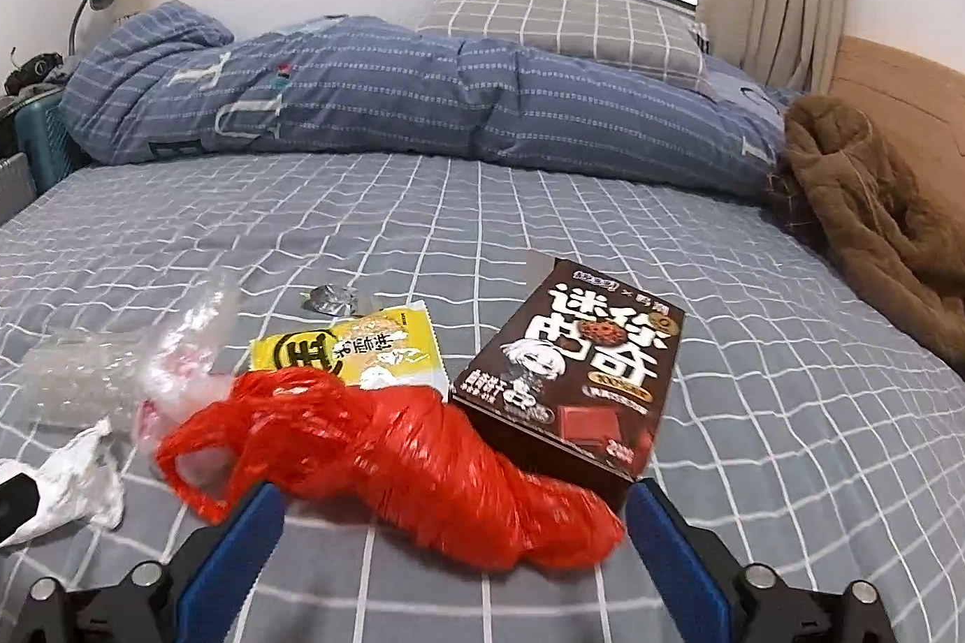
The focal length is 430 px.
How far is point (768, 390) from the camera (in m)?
0.27
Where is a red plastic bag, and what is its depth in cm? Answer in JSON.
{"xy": [393, 464], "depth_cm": 14.4}
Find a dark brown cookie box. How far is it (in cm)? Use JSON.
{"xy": [574, 366], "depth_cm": 19.9}
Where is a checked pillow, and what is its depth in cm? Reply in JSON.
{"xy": [560, 24], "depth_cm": 65.3}
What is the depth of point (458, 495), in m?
0.14
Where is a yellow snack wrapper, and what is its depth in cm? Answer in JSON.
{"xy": [351, 352], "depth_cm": 24.2}
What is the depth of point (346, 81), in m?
0.57
